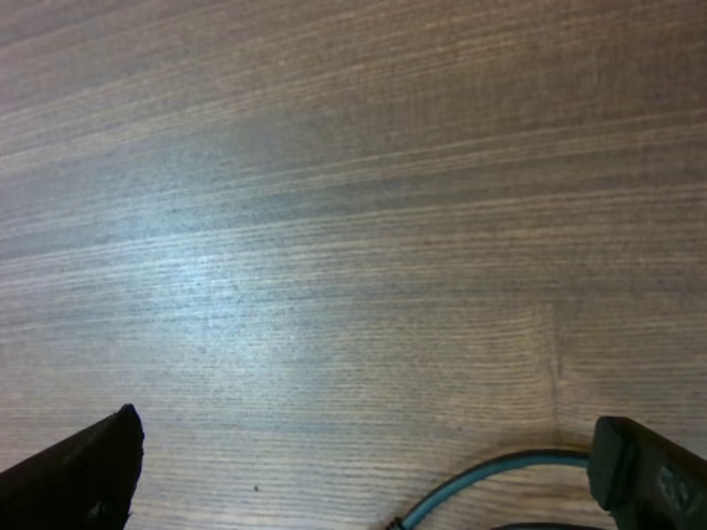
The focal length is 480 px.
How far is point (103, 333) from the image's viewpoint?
0.885ft

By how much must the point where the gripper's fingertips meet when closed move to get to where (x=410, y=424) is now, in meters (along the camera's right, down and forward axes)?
(0.021, 0.036, 0.114)

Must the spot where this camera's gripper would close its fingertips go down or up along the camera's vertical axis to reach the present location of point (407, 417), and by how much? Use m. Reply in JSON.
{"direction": "down", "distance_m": 0.032}

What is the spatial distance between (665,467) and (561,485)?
13.0 cm

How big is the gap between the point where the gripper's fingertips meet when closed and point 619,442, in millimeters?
47

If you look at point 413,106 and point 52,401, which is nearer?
point 413,106

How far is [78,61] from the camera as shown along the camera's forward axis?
283 mm

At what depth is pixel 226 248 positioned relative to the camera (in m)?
0.24

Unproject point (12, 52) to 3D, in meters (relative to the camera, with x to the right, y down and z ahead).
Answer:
(-0.211, -0.132, 0.302)

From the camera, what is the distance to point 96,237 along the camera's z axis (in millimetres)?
274

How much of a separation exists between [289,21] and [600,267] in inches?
7.27

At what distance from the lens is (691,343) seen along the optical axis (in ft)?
0.57

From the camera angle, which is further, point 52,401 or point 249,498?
point 52,401

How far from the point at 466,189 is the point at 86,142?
21.9 centimetres

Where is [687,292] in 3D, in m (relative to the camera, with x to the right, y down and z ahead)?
(0.126, 0.010, 0.174)

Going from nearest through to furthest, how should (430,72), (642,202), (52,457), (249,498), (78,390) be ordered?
(52,457)
(642,202)
(430,72)
(249,498)
(78,390)

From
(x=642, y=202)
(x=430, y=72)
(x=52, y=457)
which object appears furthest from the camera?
(x=430, y=72)

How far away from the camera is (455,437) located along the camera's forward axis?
0.661 feet

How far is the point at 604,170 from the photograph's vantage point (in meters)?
0.18

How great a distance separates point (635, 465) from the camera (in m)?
0.08

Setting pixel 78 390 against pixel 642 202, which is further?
pixel 78 390

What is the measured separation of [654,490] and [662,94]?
0.16 m

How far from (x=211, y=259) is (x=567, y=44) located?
19.1cm

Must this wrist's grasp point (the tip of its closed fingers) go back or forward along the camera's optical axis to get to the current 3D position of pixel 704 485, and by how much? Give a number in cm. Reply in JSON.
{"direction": "back", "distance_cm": 3.0}

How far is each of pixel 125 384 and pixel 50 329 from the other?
63mm

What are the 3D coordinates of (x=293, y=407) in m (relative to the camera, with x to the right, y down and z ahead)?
(-0.028, 0.067, 0.228)

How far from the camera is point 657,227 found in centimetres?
17.8
